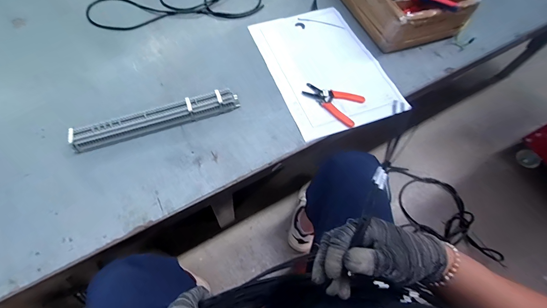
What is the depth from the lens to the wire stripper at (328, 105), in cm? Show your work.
Edge pixels: (301, 92), (365, 101)
Actual size across the line of sight ≈ 16.3 cm
Size in the image = √((365 - 301)² + (101 - 92)²) = 65 px
Focal length ≈ 290 px
Depth = focal length × actual size / size in the image = 290 × 16.3 / 65 = 72.7 cm
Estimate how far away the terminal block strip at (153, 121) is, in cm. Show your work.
Edge pixels: (68, 142), (238, 97)
Actual size across the line of sight ≈ 40.7 cm
Size in the image = √((238 - 68)² + (142 - 97)²) = 176 px
Depth = focal length × actual size / size in the image = 290 × 40.7 / 176 = 67.1 cm
